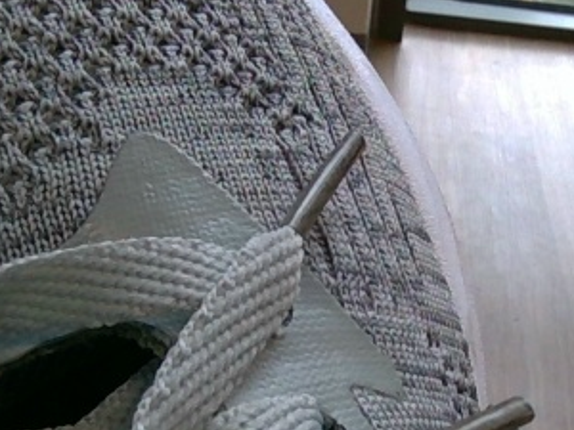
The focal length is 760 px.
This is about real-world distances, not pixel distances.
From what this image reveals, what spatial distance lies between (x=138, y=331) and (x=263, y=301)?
12mm

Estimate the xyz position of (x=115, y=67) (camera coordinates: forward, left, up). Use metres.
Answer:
(0.104, 0.022, 0.019)

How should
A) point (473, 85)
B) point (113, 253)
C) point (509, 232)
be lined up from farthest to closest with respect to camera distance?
point (473, 85), point (509, 232), point (113, 253)

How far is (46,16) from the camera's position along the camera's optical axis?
0.108m

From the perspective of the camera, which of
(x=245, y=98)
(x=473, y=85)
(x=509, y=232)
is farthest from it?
(x=473, y=85)

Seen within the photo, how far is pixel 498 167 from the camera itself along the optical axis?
3.402 feet

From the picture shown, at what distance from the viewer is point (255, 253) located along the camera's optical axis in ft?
0.262

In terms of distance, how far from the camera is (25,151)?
0.327 feet

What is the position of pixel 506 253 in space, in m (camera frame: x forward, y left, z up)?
(0.887, -0.262, -0.046)

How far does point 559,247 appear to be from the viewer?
902 millimetres

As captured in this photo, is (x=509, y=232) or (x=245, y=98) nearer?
(x=245, y=98)

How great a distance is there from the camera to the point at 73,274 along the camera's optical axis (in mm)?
78

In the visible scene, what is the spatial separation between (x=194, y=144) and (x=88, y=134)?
0.013 metres

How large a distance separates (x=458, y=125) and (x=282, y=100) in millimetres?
1059

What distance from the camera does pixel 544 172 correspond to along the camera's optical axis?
1035 mm

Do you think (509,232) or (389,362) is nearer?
(389,362)

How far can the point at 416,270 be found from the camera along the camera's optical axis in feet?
0.309

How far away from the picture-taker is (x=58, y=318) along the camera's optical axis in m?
0.077

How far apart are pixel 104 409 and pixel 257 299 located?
0.018 meters

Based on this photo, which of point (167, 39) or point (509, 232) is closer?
point (167, 39)

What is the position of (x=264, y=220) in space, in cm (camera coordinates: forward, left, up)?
(9.1, 0.2, -0.1)

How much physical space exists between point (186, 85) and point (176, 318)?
0.125 ft

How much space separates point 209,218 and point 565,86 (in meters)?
1.281
